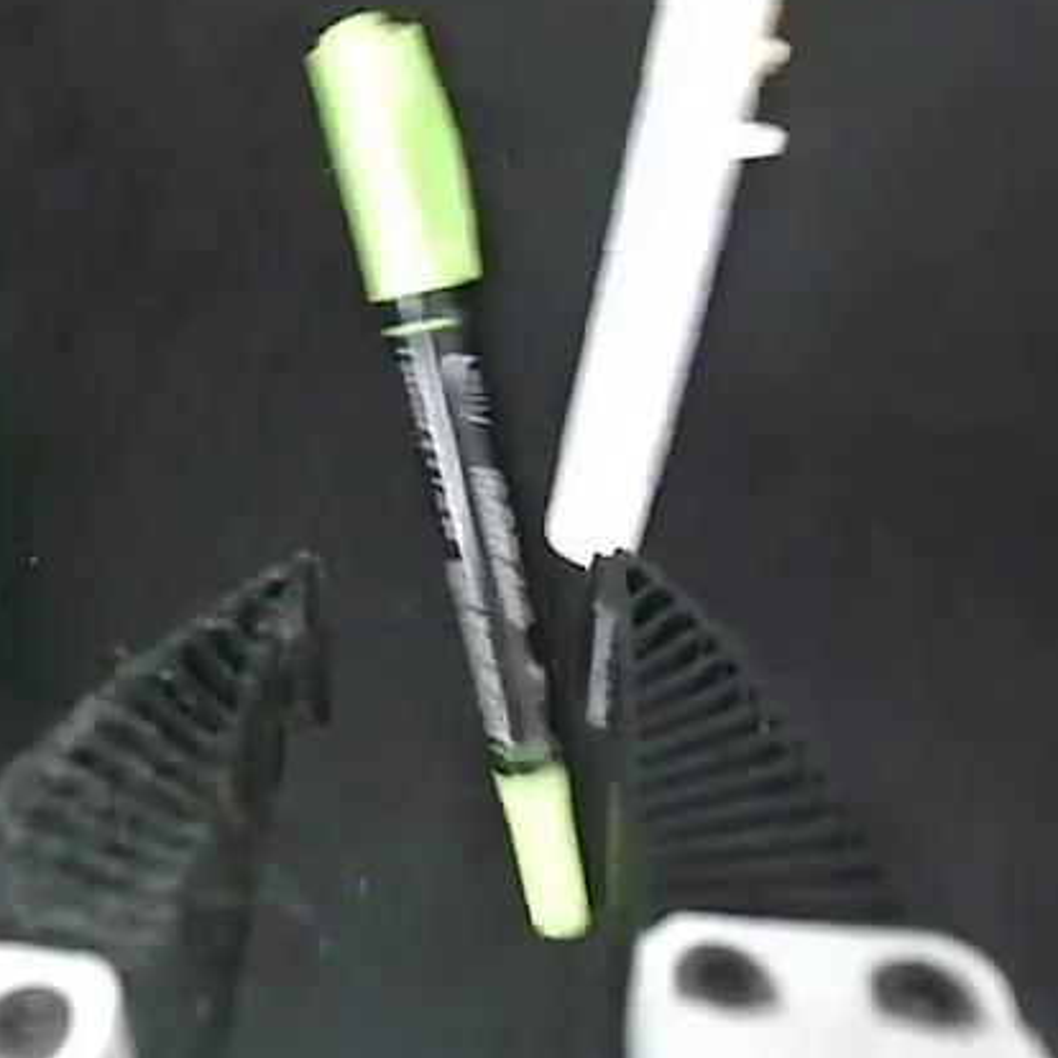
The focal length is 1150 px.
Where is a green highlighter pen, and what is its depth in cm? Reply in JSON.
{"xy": [448, 456], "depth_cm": 18.3}
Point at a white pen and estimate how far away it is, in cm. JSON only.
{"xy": [678, 198], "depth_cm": 18.2}
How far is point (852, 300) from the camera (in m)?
0.18
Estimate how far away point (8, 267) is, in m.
0.19
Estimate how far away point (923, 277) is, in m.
0.18
